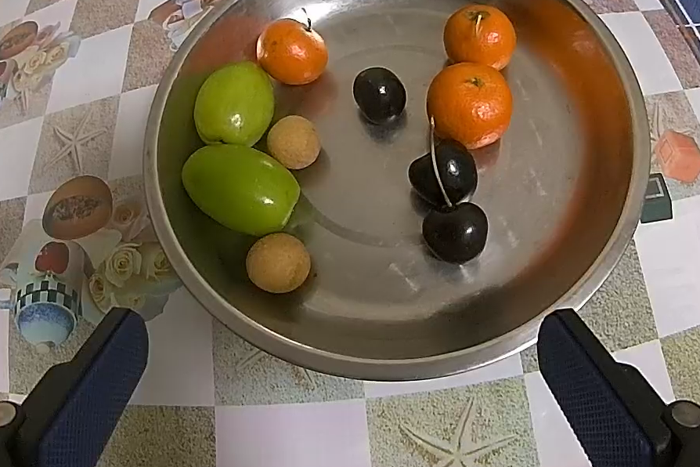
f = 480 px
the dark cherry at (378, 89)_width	2 centimeters.
